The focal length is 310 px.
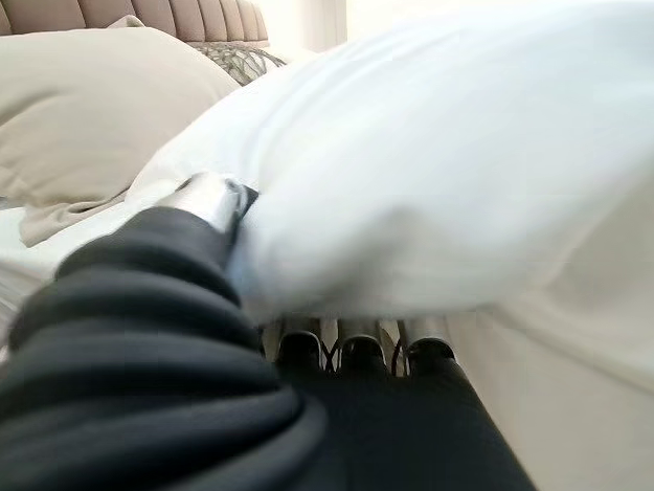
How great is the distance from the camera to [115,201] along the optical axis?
36.5cm

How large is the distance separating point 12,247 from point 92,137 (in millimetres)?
164

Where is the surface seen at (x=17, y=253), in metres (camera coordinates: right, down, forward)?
(-0.346, 0.009, 0.313)

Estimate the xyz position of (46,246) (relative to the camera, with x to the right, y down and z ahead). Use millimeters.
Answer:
(-305, 1, 309)

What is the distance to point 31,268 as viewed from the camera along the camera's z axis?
31.4 cm

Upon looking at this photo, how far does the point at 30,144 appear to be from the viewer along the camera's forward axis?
0.35m

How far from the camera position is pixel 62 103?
1.233 feet

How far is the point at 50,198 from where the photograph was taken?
35.9 cm

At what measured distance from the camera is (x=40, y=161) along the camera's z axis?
0.35 m

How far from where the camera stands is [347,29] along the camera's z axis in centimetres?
231.3

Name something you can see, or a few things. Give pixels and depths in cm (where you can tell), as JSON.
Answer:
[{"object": "duvet", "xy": [429, 171]}, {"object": "beige pillow", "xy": [74, 109], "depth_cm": 38.1}, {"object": "padded headboard", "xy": [149, 9]}]

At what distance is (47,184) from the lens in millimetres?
357
